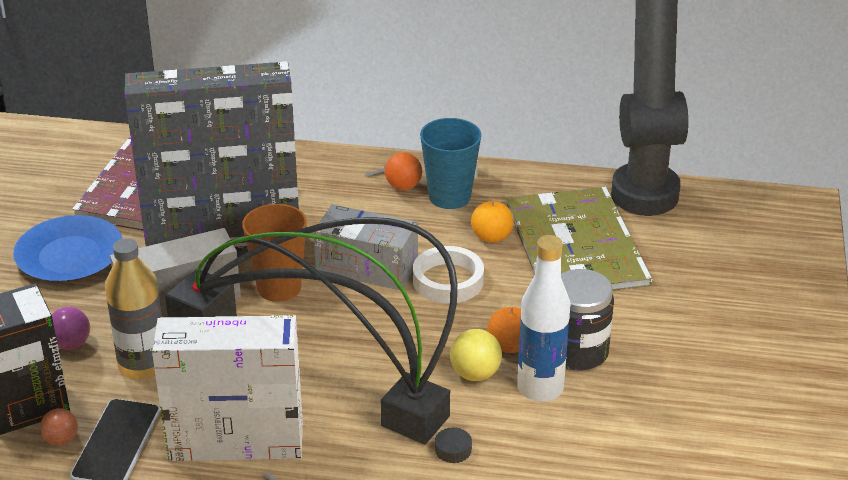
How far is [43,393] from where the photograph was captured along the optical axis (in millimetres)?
1862

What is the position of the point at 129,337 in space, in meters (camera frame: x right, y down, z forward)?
(-0.372, 0.123, 1.907)

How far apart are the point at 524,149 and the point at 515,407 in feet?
6.758

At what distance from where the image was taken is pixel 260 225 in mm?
2070

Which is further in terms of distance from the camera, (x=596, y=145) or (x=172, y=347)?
(x=596, y=145)

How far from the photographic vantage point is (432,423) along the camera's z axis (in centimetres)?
185.0

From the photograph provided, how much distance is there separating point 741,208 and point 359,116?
1.923 metres

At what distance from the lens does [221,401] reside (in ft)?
5.823

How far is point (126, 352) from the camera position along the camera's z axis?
1.924 meters

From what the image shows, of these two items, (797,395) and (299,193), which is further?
(299,193)

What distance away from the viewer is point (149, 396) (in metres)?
1.924

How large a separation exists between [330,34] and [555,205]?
7.460 ft

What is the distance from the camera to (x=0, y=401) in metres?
1.838

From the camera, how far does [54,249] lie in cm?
216.1

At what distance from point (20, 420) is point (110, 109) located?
215.4 centimetres

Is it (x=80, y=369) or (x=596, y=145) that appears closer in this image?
(x=80, y=369)

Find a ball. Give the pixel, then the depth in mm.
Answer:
[403, 171], 2248 mm

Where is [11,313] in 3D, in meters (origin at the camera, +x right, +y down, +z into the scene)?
(-0.493, 0.088, 1.804)
